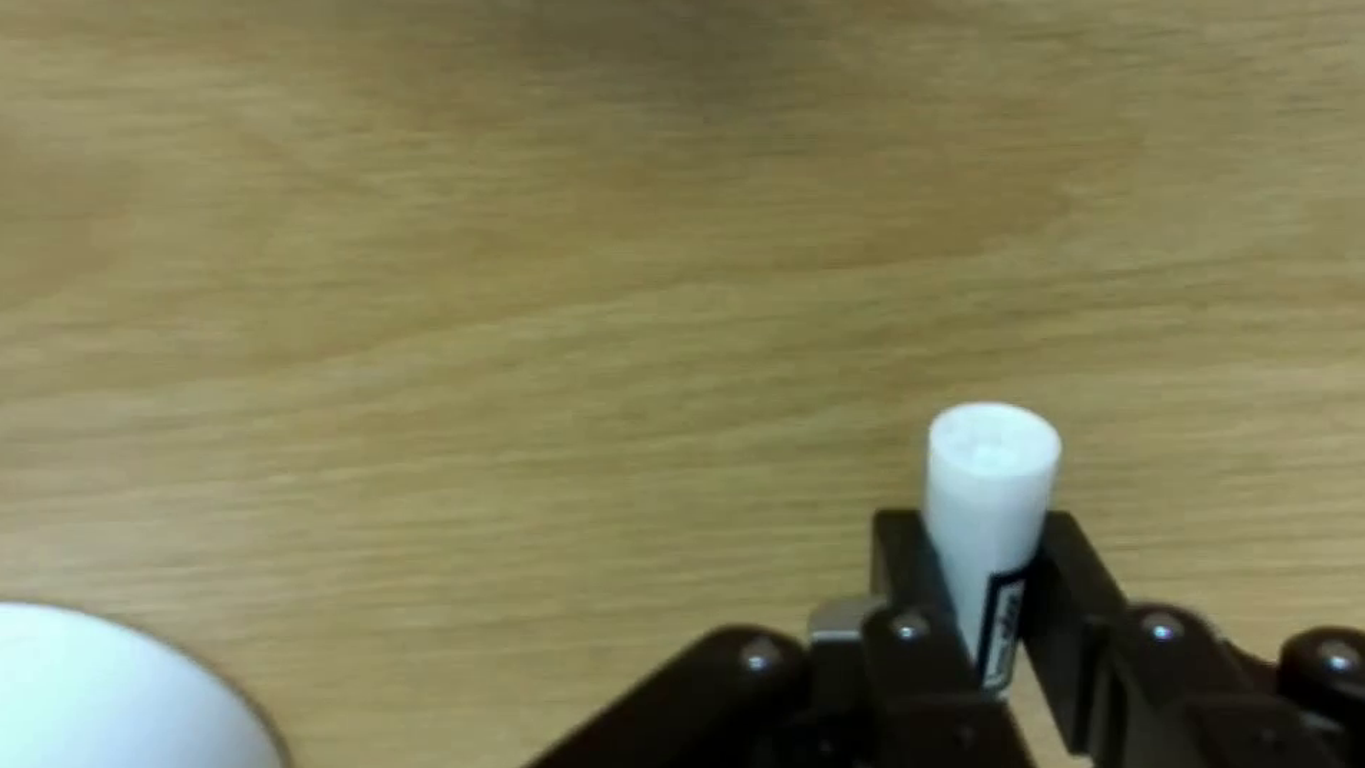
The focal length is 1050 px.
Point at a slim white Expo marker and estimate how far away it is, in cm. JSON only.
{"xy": [991, 469], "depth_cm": 14.6}
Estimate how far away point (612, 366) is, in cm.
18.4
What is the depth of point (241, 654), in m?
0.226
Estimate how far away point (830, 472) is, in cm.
19.7
